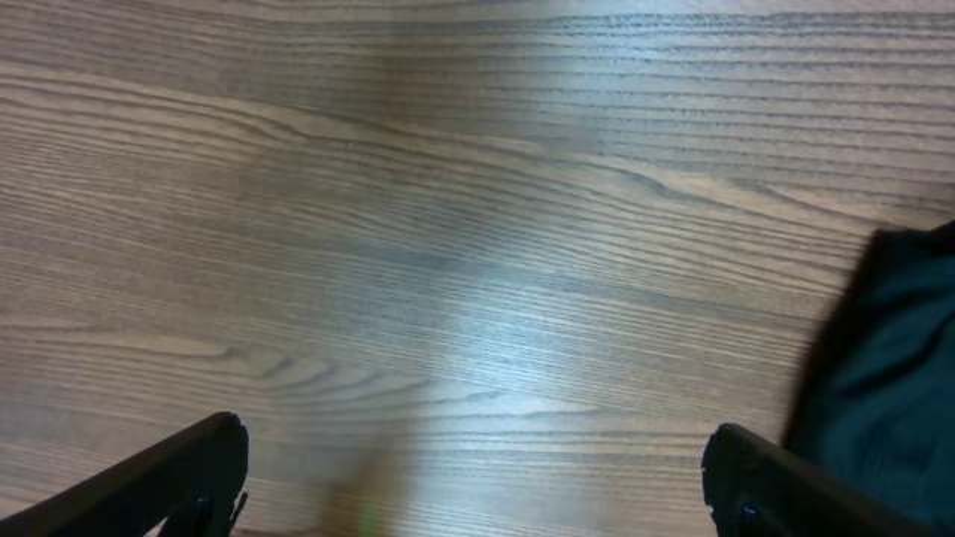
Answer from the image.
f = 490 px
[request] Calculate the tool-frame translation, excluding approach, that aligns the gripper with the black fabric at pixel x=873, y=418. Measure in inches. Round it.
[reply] 9 in to the right, 5 in down
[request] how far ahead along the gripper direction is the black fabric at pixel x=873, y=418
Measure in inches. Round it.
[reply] 6 in
